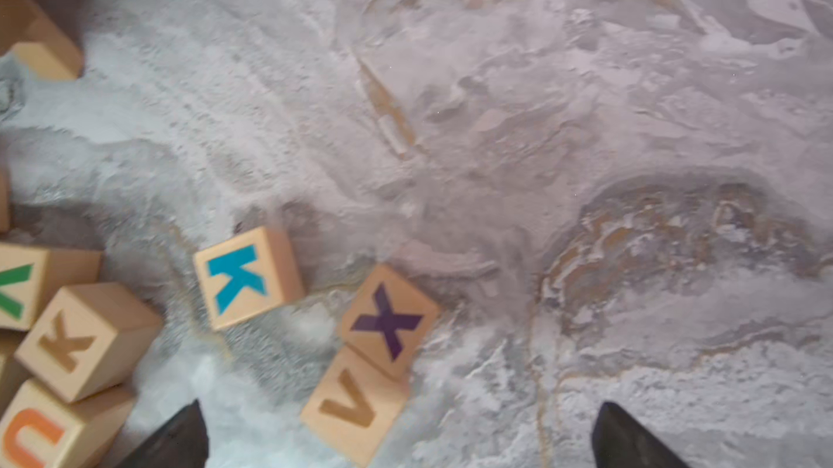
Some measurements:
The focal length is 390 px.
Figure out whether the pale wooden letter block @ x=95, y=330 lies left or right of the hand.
Left
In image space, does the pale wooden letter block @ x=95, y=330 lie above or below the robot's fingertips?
Above
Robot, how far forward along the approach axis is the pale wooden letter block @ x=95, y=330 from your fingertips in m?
Approximately 0.050 m
